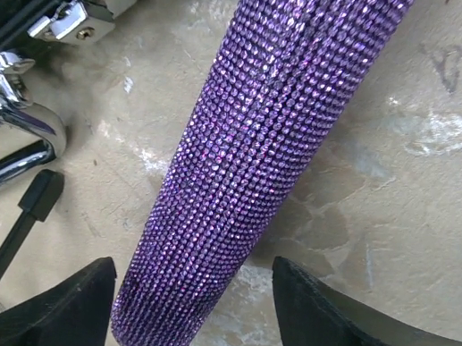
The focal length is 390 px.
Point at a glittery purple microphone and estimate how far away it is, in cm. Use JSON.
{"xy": [302, 45], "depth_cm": 9.3}
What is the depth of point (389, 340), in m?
0.072
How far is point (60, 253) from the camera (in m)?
0.193
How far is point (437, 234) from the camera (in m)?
0.133
